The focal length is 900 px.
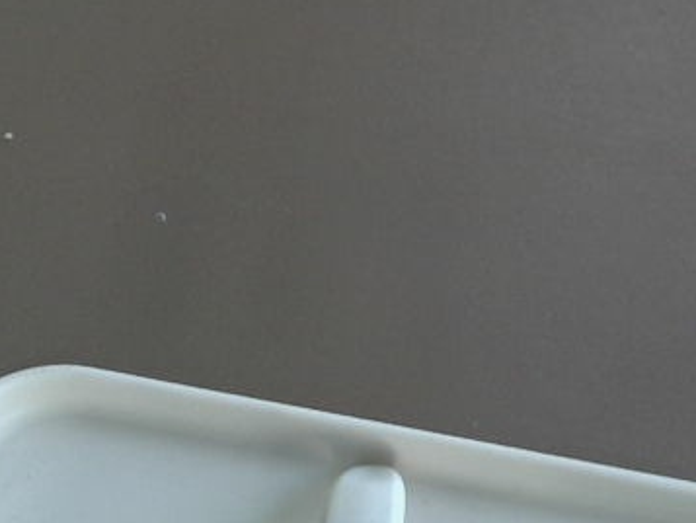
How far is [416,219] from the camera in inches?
9.42

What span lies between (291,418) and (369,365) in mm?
27

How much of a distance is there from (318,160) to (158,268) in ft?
0.17

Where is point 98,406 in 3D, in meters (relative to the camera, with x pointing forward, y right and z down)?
(0.220, -0.060, 0.035)

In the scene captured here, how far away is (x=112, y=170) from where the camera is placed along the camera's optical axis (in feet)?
0.83

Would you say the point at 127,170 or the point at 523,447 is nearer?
the point at 523,447

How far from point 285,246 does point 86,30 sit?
9.3 centimetres

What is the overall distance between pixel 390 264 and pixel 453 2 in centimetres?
8.4

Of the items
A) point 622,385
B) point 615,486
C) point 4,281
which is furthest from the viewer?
point 4,281

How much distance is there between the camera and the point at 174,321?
0.768 ft

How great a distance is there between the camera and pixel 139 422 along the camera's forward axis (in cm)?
21.9

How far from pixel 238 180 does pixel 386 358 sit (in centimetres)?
6.5

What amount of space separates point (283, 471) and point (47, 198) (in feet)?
0.33

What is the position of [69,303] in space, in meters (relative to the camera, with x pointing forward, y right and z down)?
(0.239, -0.073, 0.011)

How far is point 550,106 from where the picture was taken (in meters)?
0.25

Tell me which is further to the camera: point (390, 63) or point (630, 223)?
point (390, 63)

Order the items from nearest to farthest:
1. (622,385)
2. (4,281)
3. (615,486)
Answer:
(615,486), (622,385), (4,281)

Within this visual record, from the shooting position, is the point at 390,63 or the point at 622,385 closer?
the point at 622,385

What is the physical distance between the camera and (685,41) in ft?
0.83

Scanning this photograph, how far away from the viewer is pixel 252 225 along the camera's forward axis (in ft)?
0.80

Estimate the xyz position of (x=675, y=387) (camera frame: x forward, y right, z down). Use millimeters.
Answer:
(217, 80, 31)

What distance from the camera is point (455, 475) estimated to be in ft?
0.68

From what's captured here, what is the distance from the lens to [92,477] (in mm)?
218
